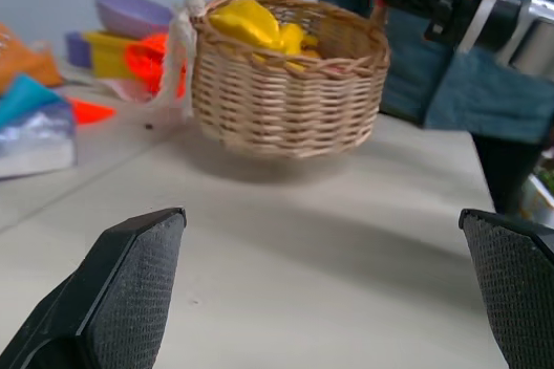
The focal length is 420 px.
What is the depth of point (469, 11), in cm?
35.8
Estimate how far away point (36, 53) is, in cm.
46.3
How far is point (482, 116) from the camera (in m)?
0.723
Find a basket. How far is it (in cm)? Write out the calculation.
Pixel: (273, 105)
Opposite edges: (192, 32), (374, 120)
Apparent size = √((374 - 192)² + (120 - 32)²) = 202 px
Real size ≈ 19.4 cm
Distance from the camera = focal length × real size / apparent size = 420 × 19.4 / 202 = 40.3 cm
